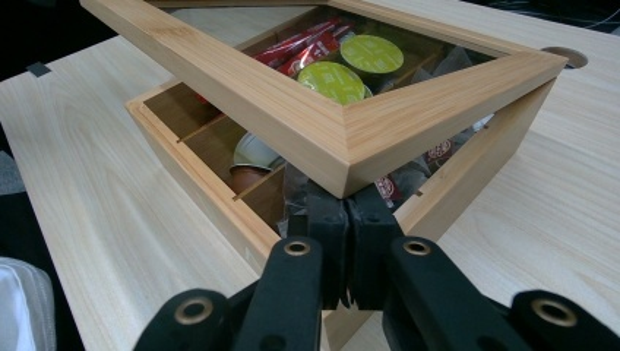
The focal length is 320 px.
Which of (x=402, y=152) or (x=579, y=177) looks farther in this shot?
(x=579, y=177)

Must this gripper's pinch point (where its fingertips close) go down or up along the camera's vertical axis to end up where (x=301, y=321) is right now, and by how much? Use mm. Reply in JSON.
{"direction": "down", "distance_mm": 17}

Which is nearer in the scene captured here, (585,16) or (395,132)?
(395,132)

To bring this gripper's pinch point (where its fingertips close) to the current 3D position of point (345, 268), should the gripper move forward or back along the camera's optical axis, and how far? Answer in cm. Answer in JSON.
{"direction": "back", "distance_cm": 3.3}

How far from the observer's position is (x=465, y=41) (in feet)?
0.783

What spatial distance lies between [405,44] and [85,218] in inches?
12.36

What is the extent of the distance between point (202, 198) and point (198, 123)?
0.359 ft

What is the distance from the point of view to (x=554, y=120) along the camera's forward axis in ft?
0.979

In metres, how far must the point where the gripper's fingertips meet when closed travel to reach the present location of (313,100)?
0.033

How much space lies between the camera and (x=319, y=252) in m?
0.069

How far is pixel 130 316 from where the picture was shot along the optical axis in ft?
0.703

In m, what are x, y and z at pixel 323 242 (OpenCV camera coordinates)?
(0.003, 0.016, 0.076)

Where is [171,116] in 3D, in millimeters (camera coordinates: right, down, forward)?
(-119, -51, 274)

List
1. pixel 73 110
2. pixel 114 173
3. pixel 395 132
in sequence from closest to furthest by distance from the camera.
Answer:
pixel 395 132 → pixel 114 173 → pixel 73 110

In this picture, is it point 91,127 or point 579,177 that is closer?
point 579,177

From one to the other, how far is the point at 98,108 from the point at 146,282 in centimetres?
26.3

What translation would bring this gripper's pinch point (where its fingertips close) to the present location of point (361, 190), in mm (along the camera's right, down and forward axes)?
(6, -2, -24)

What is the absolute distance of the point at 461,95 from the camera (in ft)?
0.463

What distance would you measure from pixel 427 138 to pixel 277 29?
0.224 metres

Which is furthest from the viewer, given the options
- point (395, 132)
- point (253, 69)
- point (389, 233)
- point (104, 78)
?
point (104, 78)

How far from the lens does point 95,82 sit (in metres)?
0.430

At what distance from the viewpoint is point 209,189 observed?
184 mm

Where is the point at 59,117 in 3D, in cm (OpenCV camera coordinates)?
(-30.4, -7.0, 38.3)

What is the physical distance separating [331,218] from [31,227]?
32.3cm

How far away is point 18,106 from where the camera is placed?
0.410 metres

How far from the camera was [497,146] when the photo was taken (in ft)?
0.659

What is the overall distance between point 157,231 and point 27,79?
0.391 meters
